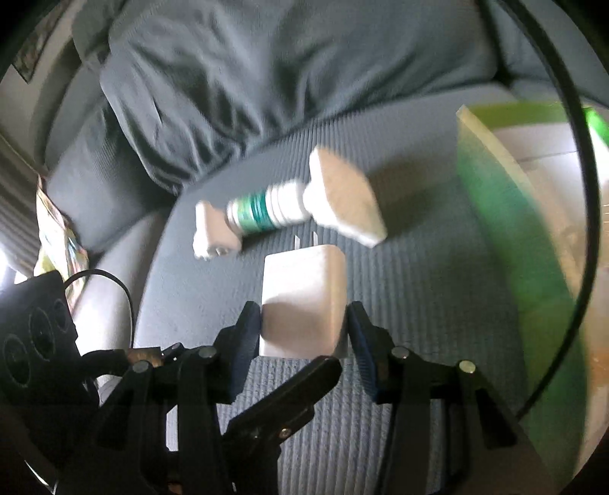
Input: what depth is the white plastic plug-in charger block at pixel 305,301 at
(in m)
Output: 0.097
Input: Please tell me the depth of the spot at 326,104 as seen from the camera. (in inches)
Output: 10.7
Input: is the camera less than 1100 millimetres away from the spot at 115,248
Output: yes
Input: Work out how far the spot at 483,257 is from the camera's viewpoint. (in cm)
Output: 12.4
